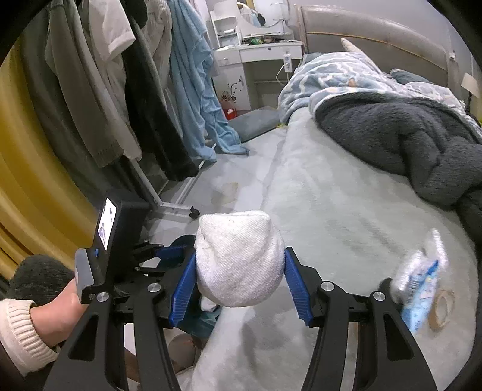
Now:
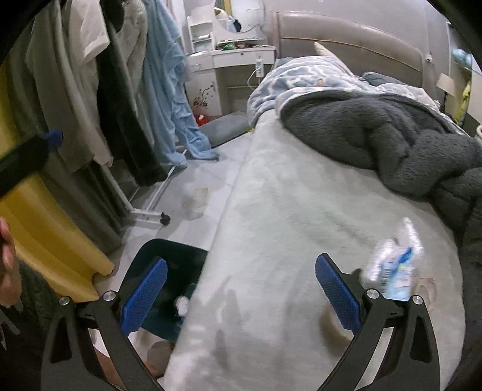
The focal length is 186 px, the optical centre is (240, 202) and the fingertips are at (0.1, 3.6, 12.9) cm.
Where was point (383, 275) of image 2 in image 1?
[411, 286]
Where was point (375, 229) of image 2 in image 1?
[406, 238]
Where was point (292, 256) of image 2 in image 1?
[327, 262]
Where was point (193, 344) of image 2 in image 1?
[226, 342]
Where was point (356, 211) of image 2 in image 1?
[389, 219]
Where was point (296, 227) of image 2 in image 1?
[332, 232]
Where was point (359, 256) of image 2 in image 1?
[389, 265]
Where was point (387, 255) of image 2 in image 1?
[415, 266]
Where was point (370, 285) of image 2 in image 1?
[398, 294]
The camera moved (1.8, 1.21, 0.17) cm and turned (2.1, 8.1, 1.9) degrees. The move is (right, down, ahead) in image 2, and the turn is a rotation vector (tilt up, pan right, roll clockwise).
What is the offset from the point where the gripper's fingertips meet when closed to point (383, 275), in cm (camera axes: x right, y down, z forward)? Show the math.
In image 1: (411, 286)
Lens distortion: too large to triangulate
Estimated depth ≈ 11.6 cm
Right of the camera ≈ 12.5 cm
Down from the camera ≈ 6.4 cm
Offset = (right, down, depth) - fingertips = (12.5, 6.4, 11.6) - (0.1, 3.6, 12.9) = (12.4, 2.8, -1.3) cm
Between the fingers? no
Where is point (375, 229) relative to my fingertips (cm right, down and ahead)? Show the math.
In image 1: (406, 238)
Lens distortion: too large to triangulate
Estimated depth ≈ 20.2 cm
Right of the camera ≈ 18.6 cm
Down from the camera ≈ 3.8 cm
Offset = (right, down, depth) - fingertips = (18.6, 3.8, 20.2) - (0.1, 3.6, 12.9) = (18.5, 0.2, 7.3) cm
Between the fingers? no
